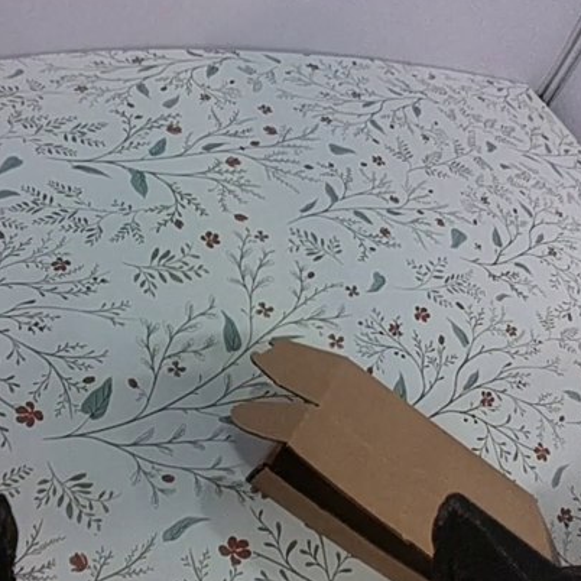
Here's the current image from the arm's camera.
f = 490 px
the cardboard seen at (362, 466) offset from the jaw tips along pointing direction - 9.2 cm
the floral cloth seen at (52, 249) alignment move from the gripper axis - 14.2 cm to the left, 5.5 cm down
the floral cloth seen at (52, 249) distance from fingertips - 33.7 cm
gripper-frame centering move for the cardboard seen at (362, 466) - 6.3 cm to the right, 8.0 cm down
